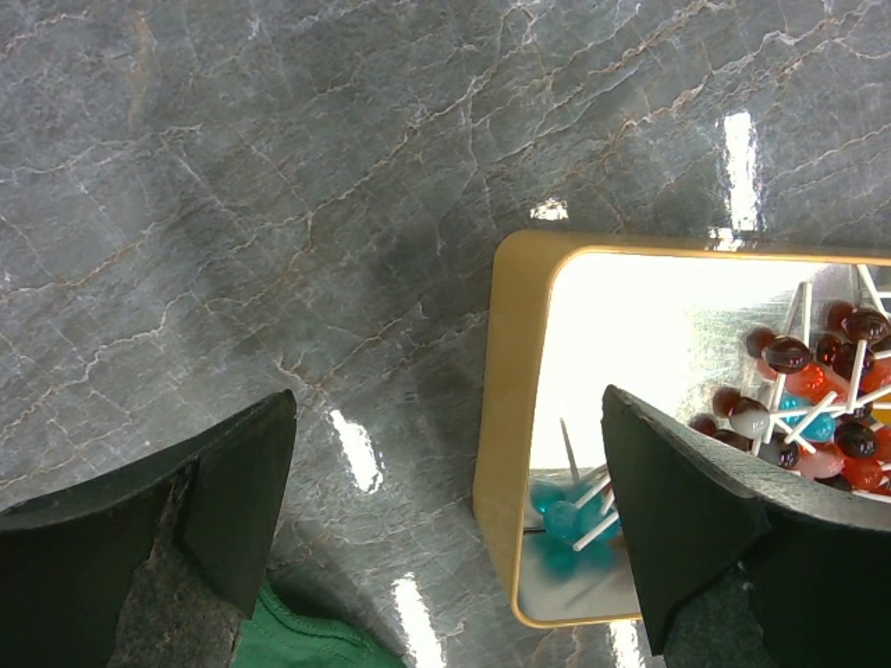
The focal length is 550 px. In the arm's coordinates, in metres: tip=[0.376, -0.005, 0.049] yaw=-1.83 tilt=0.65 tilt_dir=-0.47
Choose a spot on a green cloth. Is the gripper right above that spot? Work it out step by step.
Green cloth: at (280, 639)
Where the gripper would land: (430, 364)
Error right in the image ≈ -0.052 m
Error up in the image ≈ -0.079 m
Image right, in the arm's axes = (cos(yaw), sin(yaw)) = (cos(-1.83), sin(-1.83)) = (-0.256, -0.967)
Image up, in the arm's axes = (-sin(yaw), cos(yaw)) = (0.967, -0.256)
Move = error right × image right + error up × image up = -0.052 × (-0.256, -0.967) + (-0.079) × (0.967, -0.256) = (-0.063, 0.071) m
Goal = tip + move = (0.376, -0.005) + (-0.063, 0.071) = (0.313, 0.066) m
Distance to move = √((-0.063)² + 0.071²) = 0.095 m
Lined up (within 0.02 m)? 0.095 ≥ 0.02, so no
